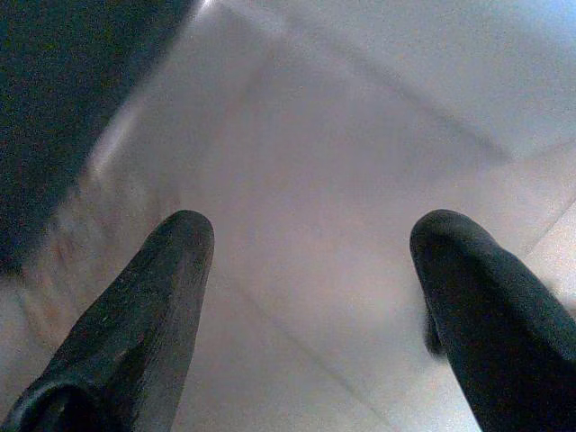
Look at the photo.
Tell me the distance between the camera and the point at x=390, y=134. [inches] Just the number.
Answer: 24.6
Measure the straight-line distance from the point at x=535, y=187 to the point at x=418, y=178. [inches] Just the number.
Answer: 7.1
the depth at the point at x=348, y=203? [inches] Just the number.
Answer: 25.2
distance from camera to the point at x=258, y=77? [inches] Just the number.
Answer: 27.0
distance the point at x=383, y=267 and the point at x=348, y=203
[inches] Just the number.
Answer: 4.9
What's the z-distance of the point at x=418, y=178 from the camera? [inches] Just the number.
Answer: 24.2
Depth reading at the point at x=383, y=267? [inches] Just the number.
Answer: 24.6
